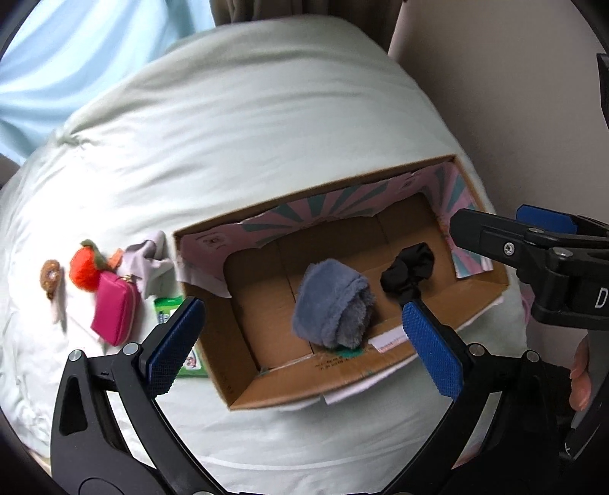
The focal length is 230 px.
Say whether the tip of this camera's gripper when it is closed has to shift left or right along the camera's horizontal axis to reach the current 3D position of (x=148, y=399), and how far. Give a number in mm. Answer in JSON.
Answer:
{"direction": "left", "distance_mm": 46}

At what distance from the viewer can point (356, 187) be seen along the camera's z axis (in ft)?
0.72

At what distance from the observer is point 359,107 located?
1.156 feet

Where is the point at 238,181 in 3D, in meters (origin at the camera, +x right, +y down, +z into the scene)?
(-0.093, -0.073, 0.315)

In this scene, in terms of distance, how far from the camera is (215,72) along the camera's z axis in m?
0.36

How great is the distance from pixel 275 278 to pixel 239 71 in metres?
0.40

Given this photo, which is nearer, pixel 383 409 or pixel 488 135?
pixel 383 409

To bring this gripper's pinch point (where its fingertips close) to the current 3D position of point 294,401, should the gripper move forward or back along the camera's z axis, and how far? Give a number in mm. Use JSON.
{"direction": "forward", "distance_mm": 36}

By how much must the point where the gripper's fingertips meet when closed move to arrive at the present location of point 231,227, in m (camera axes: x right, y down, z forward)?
(-0.067, -0.041, 0.079)

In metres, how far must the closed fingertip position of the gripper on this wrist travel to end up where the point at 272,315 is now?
0.15

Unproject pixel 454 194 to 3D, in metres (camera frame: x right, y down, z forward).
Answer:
(0.181, -0.047, 0.240)

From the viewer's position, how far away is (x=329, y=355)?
224 millimetres

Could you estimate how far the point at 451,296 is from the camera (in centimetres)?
23.8

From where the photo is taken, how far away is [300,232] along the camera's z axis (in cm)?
29.1

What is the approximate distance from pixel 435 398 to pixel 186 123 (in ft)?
1.94

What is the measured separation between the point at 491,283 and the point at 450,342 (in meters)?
0.21

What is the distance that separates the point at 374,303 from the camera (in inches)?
10.72

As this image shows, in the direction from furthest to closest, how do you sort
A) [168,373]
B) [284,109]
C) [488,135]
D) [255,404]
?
[488,135] > [284,109] > [255,404] > [168,373]

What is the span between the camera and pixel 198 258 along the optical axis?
0.22 metres

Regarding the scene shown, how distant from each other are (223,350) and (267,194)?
20.3 cm

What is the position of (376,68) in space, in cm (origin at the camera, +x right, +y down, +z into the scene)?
(14.6, -34.0, 38.0)

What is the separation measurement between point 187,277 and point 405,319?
0.582 feet

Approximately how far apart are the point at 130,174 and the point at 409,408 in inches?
22.68

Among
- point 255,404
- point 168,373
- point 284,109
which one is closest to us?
point 168,373

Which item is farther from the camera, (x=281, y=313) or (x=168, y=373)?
(x=281, y=313)

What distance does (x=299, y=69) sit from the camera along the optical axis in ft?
1.22

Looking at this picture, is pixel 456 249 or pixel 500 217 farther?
pixel 456 249
